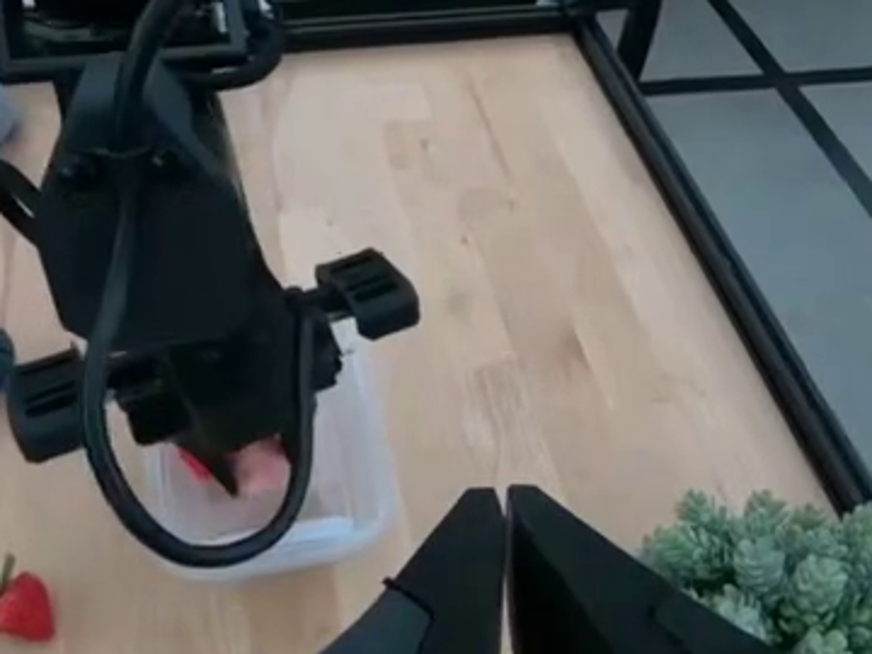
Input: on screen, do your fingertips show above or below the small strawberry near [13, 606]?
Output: Above
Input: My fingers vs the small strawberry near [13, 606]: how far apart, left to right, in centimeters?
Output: 21.2 cm left
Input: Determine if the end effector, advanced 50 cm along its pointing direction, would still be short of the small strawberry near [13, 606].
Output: No
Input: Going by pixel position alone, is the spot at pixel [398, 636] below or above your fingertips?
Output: Below
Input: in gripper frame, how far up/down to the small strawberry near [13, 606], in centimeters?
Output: 18.1 cm down
